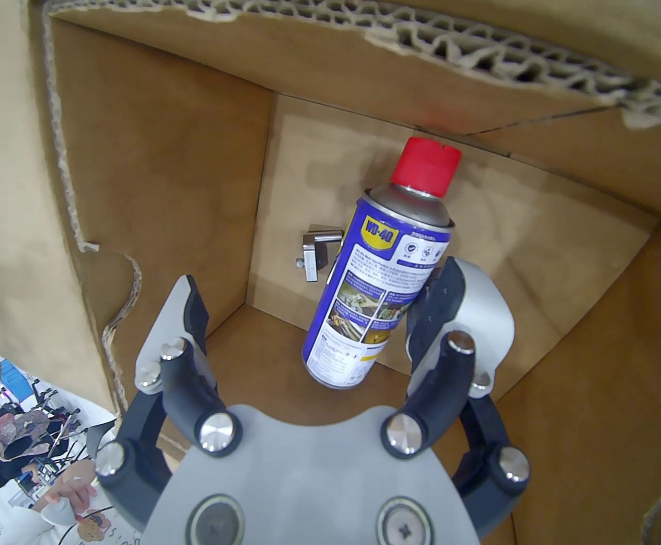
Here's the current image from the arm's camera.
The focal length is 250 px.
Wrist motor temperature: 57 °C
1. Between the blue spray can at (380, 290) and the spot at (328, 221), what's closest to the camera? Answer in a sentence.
Comparing the blue spray can at (380, 290) with the spot at (328, 221), the nearer to the camera is the blue spray can at (380, 290).
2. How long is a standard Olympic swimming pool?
A standard Olympic swimming pool is 50 metres long.
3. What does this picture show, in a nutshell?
It shows a robotic-style gripper reaching into a cardboard box that holds a blue WD-40 can with a red cap and a small metal part.
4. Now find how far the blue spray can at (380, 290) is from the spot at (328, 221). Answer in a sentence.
The estimated distance from the blue spray can at (380, 290) to the spot at (328, 221) is 8.8 cm.
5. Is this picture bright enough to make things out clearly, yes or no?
Yes
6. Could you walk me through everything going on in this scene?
A two-fingered gripper is reaching into an open cardboard box. Inside are a blue and white WD-40 can with a red cap and a small silver metal part beside it. Beyond the box at the lower left, there is a cluttered area with part of a person's hand in view.
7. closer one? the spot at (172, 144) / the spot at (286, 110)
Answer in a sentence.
Of the two, the spot at (172, 144) and the spot at (286, 110), the one nearest the camera is the spot at (172, 144).
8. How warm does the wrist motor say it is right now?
The wrist motor temperature reads 57 °C.
